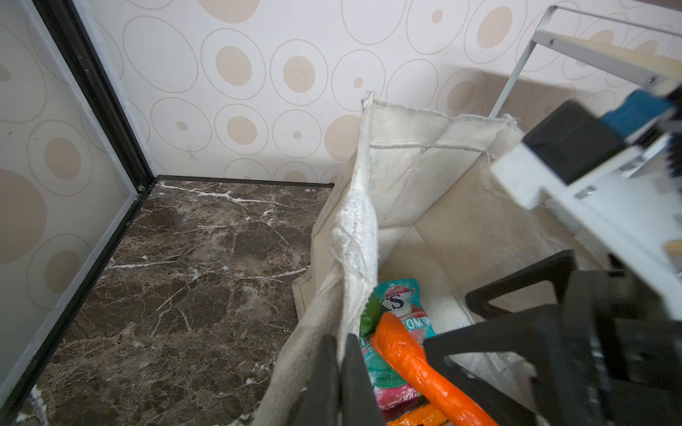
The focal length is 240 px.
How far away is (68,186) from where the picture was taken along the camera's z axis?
367 mm

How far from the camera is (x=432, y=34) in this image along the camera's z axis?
0.417m

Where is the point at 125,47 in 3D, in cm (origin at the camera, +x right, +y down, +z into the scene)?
(-33.6, -24.7, 37.7)

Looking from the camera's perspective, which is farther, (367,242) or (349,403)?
(367,242)

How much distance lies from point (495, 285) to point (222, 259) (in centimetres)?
37.9

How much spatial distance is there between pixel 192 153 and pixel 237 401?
1.455 ft

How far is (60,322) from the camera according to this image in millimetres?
306

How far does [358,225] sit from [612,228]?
0.408 feet

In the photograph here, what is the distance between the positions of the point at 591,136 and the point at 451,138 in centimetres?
9.7

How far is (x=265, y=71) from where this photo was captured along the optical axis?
424 mm

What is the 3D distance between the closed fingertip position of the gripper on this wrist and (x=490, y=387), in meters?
0.095

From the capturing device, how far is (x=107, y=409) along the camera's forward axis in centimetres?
25.7

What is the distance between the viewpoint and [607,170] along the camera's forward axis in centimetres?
10.2

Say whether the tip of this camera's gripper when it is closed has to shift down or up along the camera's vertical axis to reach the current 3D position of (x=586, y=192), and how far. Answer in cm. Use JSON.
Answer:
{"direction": "up", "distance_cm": 6.0}

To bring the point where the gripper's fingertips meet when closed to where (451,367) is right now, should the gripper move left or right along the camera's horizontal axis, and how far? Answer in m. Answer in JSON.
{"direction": "right", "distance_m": 0.068}

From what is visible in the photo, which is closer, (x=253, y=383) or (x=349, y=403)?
(x=349, y=403)

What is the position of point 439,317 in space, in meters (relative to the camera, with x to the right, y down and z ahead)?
(0.122, 0.117, 0.287)

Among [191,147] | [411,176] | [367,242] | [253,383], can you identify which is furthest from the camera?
[191,147]

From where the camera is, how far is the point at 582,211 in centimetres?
11.5

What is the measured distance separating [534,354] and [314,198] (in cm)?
45.9

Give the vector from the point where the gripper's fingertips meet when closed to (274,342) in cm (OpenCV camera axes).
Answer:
(-8.5, 11.3, 23.2)

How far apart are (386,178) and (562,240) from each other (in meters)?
0.152

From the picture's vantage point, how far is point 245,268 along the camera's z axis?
1.284 ft

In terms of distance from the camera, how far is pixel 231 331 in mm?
326

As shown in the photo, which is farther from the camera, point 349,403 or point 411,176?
point 411,176

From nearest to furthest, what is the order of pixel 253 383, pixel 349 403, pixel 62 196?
pixel 349 403, pixel 253 383, pixel 62 196

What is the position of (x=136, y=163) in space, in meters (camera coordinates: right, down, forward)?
(-0.400, -0.094, 0.474)
